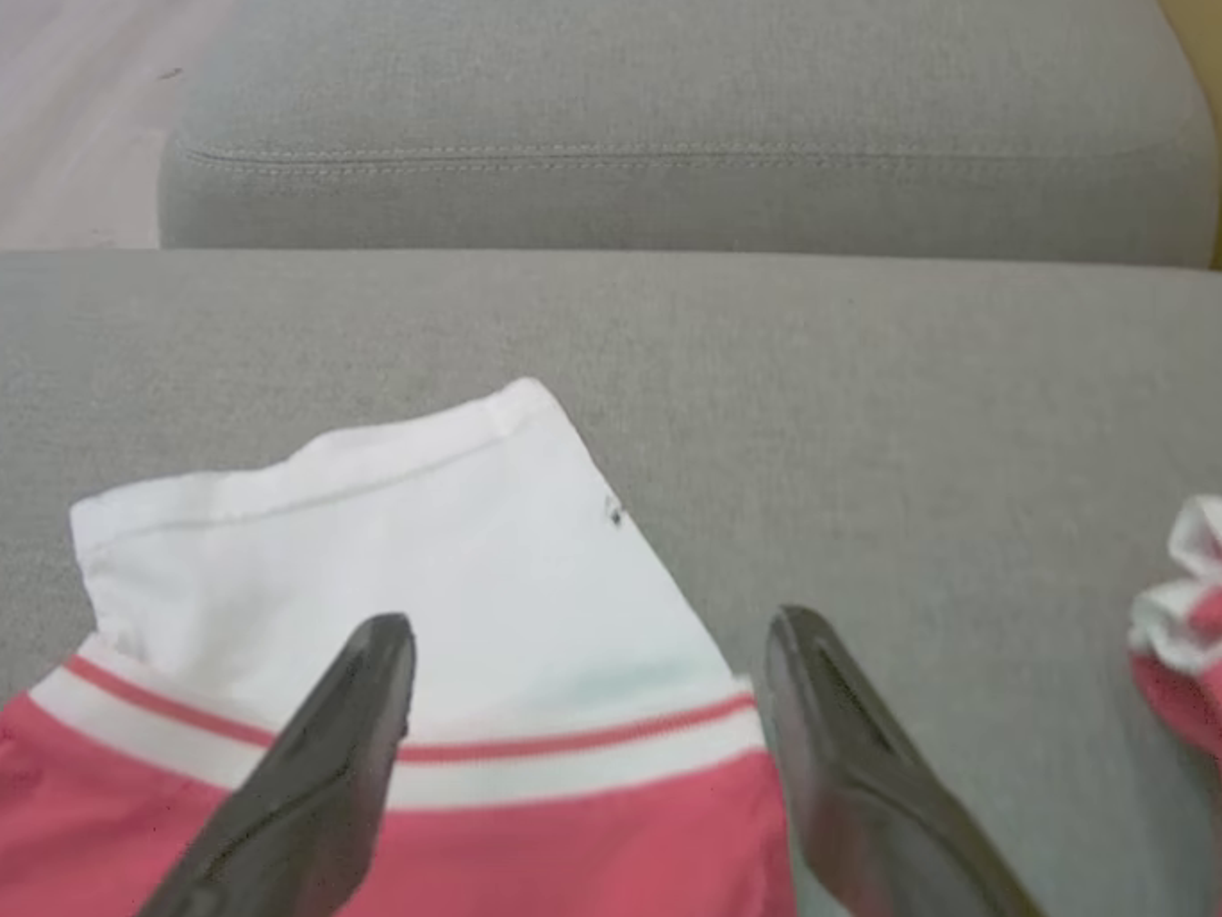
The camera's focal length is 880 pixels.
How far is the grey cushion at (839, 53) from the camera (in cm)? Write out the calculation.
Actual size ≈ 50.2 cm
Opposite edges: (217, 42), (1183, 60)
Size in pixels = sqrt((1183 - 217)^2 + (60 - 42)^2) = 966 px
Distance from the camera = focal length * actual size / size in pixels = 880 * 50.2 / 966 = 45.7 cm
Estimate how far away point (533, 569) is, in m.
0.211
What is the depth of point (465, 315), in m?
0.292
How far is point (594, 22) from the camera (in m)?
0.436
